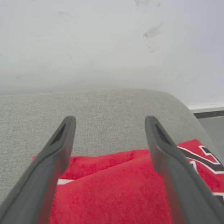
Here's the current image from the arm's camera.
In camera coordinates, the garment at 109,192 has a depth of 164 mm.
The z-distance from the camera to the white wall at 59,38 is 411 mm.
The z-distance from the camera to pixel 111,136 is 247 mm.
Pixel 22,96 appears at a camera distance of 302 mm.
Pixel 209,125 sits 734 mm from the camera.
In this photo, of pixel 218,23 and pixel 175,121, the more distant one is pixel 218,23.
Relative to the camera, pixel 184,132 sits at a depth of 263 mm.
